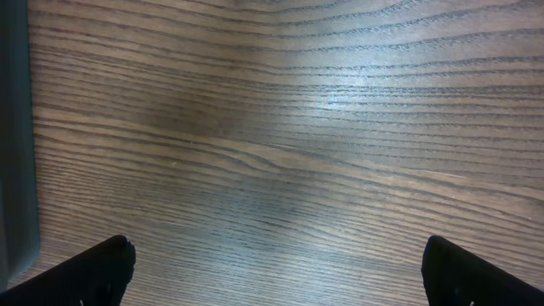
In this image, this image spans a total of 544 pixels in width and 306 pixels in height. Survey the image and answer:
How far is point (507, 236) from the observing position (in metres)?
0.196

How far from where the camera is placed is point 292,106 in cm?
18.1

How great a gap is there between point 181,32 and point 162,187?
106mm

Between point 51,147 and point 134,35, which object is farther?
point 51,147

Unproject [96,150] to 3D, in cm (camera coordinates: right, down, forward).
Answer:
(-12.5, -0.2, 19.5)

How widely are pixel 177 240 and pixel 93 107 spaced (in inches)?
4.41

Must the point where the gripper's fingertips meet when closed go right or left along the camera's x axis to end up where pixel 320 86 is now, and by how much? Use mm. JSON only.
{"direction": "right", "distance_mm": 31}

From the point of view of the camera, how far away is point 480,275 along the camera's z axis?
0.066 metres

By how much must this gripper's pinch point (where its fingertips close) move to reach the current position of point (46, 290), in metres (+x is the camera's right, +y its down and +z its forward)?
(-0.053, -0.001, -0.030)

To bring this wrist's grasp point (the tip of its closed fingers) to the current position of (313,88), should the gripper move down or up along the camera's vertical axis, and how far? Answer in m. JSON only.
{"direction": "up", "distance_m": 0.075}

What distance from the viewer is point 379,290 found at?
21.1cm

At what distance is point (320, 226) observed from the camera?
7.90 inches

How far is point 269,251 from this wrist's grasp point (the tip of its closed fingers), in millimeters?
119

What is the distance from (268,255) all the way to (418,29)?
0.183 m

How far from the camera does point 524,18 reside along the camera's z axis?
16.2 cm

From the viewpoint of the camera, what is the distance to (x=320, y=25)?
16.9 centimetres

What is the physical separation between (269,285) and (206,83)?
15.8 cm

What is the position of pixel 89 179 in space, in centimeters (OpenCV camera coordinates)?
(-13.4, 1.9, 20.0)

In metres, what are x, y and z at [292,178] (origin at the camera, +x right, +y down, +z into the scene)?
(0.014, 0.017, 0.193)

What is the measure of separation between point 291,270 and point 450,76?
0.173 meters

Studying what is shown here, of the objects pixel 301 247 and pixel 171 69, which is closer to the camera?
pixel 171 69

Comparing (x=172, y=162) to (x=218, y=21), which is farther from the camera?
(x=172, y=162)

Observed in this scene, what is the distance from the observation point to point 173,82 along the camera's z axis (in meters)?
0.181

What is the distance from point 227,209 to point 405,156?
130mm

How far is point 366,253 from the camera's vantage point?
0.204 m
